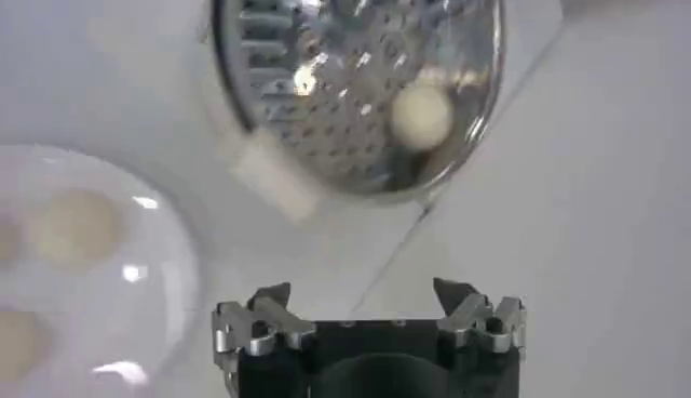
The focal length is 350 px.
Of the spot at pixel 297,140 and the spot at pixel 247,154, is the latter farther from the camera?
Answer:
No.
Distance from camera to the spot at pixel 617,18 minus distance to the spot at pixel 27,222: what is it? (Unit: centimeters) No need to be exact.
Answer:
33
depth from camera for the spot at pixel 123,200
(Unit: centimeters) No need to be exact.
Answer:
39
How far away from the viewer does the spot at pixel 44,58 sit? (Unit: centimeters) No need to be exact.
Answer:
35
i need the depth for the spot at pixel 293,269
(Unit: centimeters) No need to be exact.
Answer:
54
